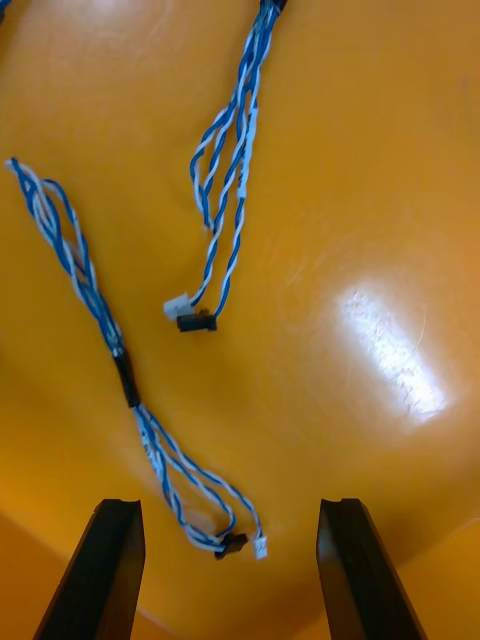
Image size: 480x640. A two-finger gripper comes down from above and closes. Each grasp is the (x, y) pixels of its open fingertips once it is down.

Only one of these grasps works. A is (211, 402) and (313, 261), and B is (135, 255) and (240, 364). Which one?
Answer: B

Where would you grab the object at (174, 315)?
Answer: [[146, 261], [236, 351]]

